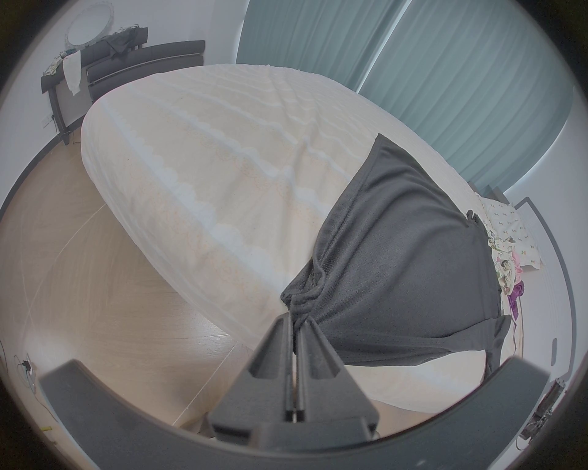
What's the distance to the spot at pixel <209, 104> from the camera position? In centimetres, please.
18.9 centimetres
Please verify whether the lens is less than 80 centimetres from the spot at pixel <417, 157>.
yes
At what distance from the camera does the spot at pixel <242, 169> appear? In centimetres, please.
13.9 centimetres
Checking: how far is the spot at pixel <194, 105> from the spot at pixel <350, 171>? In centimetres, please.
25.9 centimetres
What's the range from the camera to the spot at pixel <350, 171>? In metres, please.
0.193 metres
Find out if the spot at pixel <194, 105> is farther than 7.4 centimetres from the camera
yes
